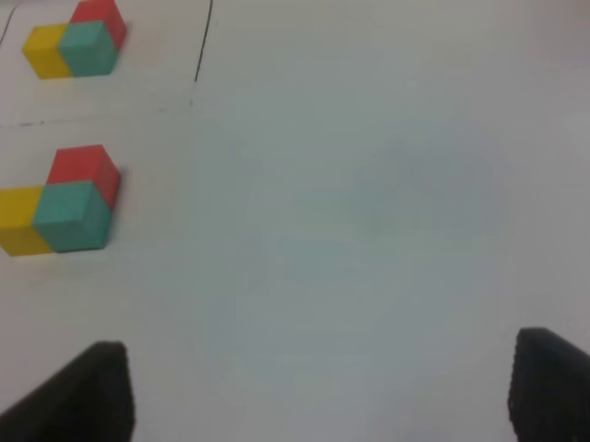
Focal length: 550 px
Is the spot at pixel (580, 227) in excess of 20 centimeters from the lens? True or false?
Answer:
True.
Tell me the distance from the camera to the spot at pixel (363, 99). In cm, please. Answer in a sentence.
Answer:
From the lens, the spot at pixel (363, 99) is about 52.2 centimeters away.
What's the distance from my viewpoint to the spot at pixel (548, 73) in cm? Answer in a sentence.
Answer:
The distance from the camera to the spot at pixel (548, 73) is 50.8 centimeters.
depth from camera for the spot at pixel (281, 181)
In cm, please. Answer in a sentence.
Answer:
Looking through the camera, the spot at pixel (281, 181) is about 47.7 centimeters away.
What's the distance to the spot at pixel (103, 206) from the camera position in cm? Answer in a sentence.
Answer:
The distance between the lens and the spot at pixel (103, 206) is 46.3 centimeters.
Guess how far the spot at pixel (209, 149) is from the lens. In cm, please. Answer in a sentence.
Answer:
The camera sees the spot at pixel (209, 149) at a depth of 51.3 centimeters.
